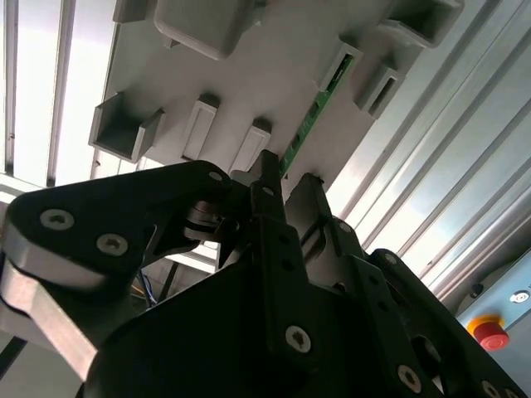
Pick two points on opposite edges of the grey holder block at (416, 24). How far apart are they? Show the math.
Real size ≈ 4.7 cm
Edges: (380, 24), (453, 24)
Size in the image = 453 - 380 = 73 px
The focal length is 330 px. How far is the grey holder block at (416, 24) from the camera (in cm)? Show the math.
Distance from the camera = focal length * real size / size in the image = 330 * 4.7 / 73 = 21.2 cm
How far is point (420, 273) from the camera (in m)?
0.367
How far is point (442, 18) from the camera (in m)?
0.200
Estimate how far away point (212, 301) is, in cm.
7.4
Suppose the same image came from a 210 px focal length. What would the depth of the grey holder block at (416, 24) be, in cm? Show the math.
Distance from the camera = focal length * real size / size in the image = 210 * 4.7 / 73 = 13.5 cm
